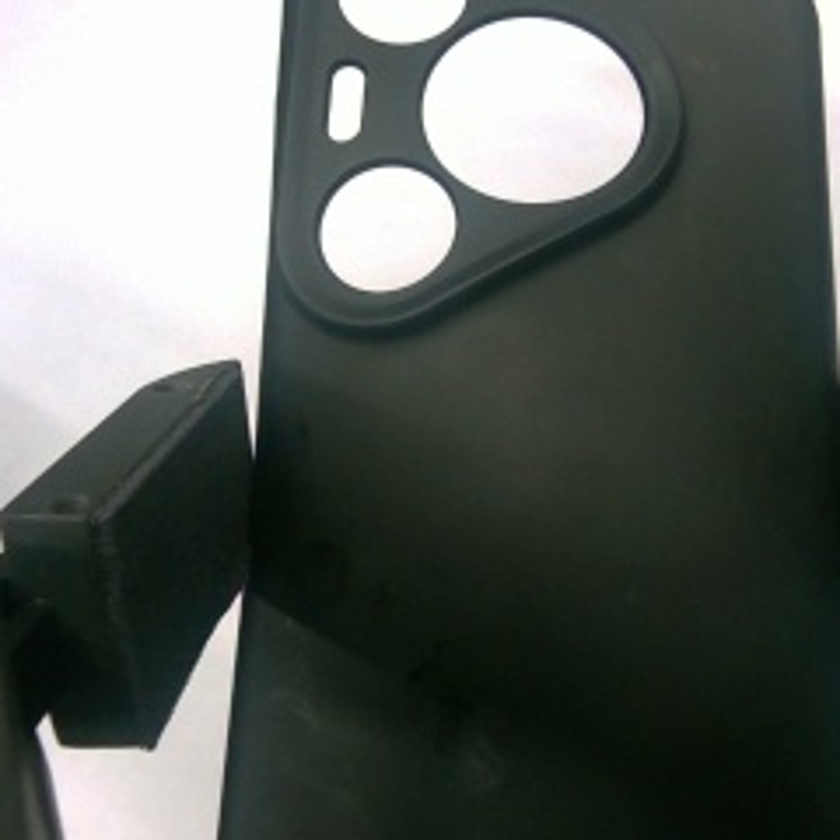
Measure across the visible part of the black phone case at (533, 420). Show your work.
True size ≈ 6.6 cm
Endpoints: (260, 420), (838, 420)
Size in the image = 838 - 260 = 578 px
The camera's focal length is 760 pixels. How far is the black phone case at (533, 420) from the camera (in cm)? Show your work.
Depth = focal length × true size / size in the image = 760 × 6.6 / 578 = 8.7 cm
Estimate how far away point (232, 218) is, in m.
0.261
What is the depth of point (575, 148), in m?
0.226
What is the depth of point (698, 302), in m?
0.086
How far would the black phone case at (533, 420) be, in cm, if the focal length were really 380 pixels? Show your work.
Depth = focal length × true size / size in the image = 380 × 6.6 / 578 = 4.3 cm
